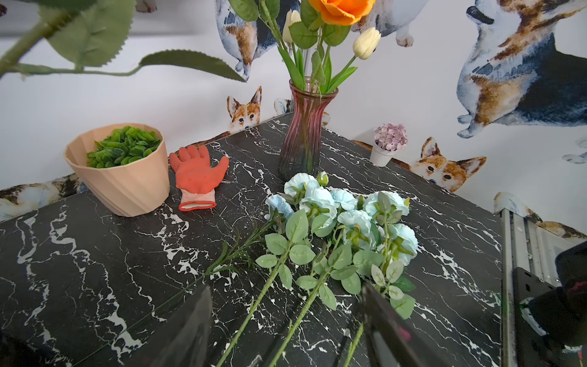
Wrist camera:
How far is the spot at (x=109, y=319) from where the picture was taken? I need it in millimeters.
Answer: around 269 mm
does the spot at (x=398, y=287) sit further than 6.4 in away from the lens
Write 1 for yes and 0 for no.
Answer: 1
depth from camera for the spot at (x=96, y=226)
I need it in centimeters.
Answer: around 35.8 cm
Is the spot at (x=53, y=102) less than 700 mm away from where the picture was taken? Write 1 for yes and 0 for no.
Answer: 1
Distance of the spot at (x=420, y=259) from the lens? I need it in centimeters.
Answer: around 40.4 cm
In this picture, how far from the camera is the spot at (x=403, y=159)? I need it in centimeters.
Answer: around 67.2 cm
